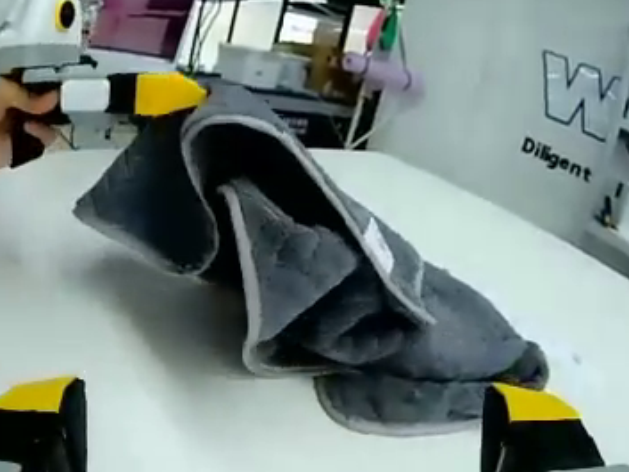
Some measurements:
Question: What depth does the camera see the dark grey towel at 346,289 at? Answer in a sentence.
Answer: That's 23.6 cm.

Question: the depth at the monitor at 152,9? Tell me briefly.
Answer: Approximately 64.3 cm.

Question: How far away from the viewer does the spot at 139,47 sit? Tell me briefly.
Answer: About 67.0 cm.

